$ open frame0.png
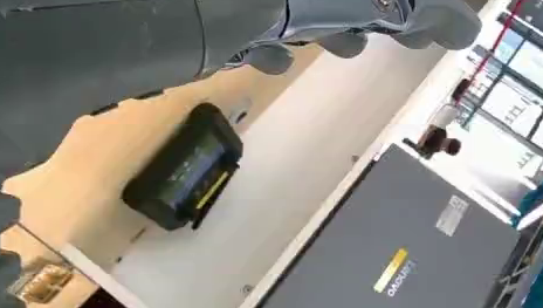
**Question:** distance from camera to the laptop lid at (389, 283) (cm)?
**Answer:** 69.8cm

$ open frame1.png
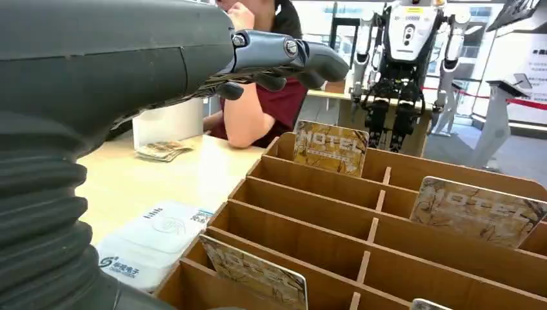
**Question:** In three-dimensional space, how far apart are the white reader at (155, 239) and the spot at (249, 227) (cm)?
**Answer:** 13.4cm

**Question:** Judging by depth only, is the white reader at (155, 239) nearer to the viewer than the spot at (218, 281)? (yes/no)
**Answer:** no

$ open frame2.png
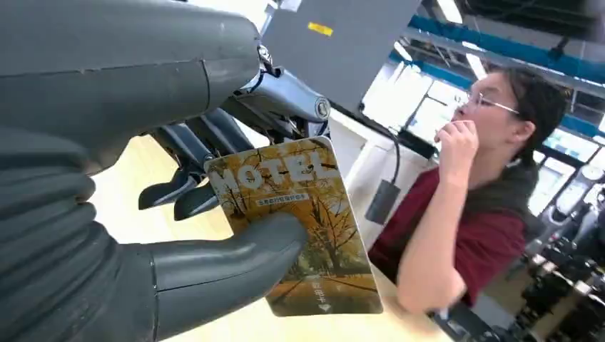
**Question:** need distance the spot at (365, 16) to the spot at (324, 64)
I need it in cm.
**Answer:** 11.0cm

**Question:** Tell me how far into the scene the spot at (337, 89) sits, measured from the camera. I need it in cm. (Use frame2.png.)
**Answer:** 55.6cm

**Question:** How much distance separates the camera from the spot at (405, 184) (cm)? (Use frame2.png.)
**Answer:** 62.2cm

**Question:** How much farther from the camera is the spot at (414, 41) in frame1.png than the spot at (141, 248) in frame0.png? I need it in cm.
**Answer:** 121.8cm

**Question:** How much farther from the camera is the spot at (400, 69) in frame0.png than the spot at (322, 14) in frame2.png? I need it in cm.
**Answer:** 46.1cm

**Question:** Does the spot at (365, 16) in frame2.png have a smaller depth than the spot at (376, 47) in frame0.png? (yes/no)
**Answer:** yes

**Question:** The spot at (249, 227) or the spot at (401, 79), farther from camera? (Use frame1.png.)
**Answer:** the spot at (401, 79)

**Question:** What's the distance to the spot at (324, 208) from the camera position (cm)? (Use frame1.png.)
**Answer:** 21.0cm

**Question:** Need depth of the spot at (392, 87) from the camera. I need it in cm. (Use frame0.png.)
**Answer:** 105.4cm

